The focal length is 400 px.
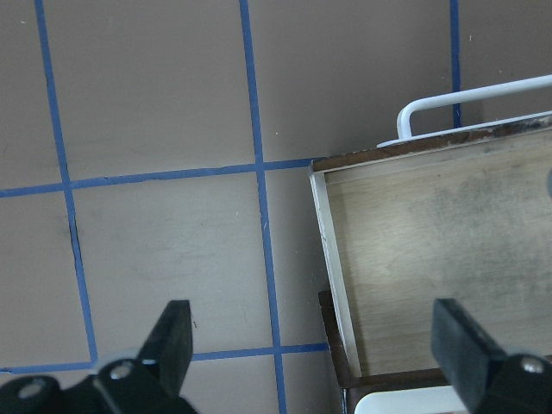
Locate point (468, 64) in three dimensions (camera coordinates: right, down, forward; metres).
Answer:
(0.218, -0.166, 0.472)

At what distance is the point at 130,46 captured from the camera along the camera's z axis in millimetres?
474

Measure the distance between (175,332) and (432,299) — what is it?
1.018 feet

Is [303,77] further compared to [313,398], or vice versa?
[313,398]

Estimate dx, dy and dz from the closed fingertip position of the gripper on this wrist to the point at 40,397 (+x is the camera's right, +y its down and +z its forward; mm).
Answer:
(-65, 4, -70)

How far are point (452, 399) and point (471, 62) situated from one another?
14.57 inches

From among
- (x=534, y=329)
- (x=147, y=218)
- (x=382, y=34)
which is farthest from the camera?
(x=147, y=218)

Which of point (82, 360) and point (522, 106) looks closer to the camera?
point (522, 106)

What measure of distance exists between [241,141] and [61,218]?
0.802 feet

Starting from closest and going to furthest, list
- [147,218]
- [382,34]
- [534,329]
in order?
[534,329]
[382,34]
[147,218]

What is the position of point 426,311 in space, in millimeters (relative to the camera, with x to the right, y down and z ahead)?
(135, 99, 378)

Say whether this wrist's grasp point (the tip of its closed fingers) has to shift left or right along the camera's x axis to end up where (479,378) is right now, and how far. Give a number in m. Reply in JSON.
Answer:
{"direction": "right", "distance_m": 0.041}

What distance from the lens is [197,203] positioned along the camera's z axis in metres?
0.496

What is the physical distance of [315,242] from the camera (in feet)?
1.641

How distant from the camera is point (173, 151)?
1.603 feet

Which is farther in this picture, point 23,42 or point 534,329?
point 23,42

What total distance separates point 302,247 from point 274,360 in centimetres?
15.2

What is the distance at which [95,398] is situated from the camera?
0.090 meters

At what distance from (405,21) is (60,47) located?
0.406 meters

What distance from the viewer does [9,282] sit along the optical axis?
1.676 feet

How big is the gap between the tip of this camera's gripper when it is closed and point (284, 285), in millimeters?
354

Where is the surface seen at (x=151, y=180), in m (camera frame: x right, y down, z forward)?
(-0.161, -0.031, 0.493)

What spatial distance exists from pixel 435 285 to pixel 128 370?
333 millimetres

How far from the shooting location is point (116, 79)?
0.479m

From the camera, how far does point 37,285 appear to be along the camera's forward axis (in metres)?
0.511

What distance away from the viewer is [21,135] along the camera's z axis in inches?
19.22

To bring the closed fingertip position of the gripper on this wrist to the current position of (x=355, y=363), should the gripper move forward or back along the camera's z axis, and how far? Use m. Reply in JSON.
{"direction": "forward", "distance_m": 0.190}
